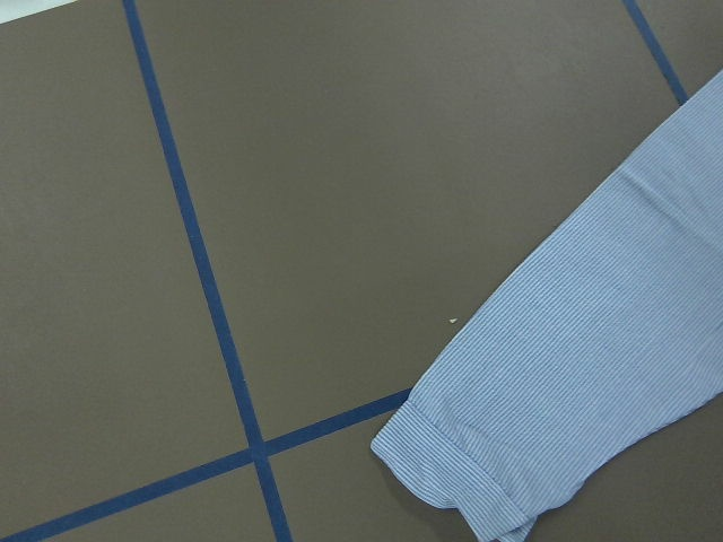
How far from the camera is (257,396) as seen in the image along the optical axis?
14.48 inches

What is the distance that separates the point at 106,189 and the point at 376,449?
279mm

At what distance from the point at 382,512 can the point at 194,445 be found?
0.135 meters

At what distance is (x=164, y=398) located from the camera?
0.366m

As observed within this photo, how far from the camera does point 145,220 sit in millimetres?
396

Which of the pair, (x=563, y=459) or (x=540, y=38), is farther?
(x=540, y=38)

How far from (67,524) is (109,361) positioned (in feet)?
0.355

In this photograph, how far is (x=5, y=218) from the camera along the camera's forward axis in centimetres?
39.5

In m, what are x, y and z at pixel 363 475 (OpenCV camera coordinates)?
(0.001, 0.137, 0.357)

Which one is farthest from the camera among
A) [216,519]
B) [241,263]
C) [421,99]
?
[421,99]

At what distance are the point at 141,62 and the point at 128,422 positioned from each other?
0.283 metres

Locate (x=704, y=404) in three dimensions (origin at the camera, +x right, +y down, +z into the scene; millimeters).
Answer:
(242, 93, 370)

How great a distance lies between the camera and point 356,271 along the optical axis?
0.389 m

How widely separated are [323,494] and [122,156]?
0.293m

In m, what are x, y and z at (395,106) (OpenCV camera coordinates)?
(0.027, -0.134, 0.420)

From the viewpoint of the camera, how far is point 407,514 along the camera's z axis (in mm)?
352

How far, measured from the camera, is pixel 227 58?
0.428 meters

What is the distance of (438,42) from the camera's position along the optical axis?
43.3 cm

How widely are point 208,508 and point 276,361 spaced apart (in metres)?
0.106

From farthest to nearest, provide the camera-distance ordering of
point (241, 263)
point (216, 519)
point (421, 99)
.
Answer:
point (421, 99) > point (241, 263) > point (216, 519)

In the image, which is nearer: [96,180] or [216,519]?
[216,519]

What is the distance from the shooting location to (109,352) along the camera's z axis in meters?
0.373

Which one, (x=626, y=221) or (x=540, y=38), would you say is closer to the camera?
(x=626, y=221)
